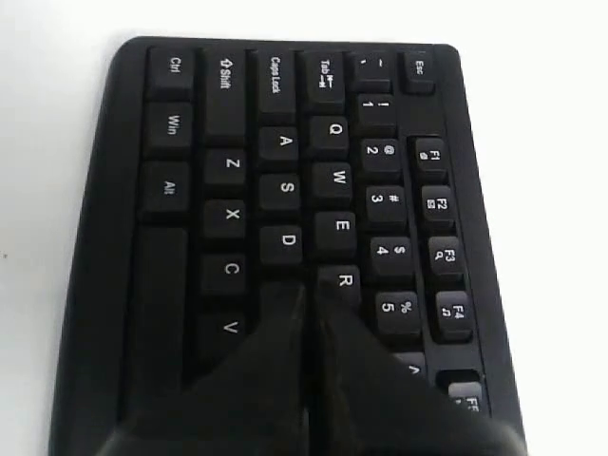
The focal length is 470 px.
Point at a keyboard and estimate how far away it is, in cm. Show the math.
Position in the image: (256, 163)
Edges: (76, 248), (486, 227)
Apparent size = √((486 - 76)² + (248 - 227)²) = 411 px
Real size ≈ 14.1 cm
Distance = focal length × real size / apparent size = 470 × 14.1 / 411 = 16.1 cm
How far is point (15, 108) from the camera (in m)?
0.179
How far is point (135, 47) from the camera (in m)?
0.179
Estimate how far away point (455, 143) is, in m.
0.177
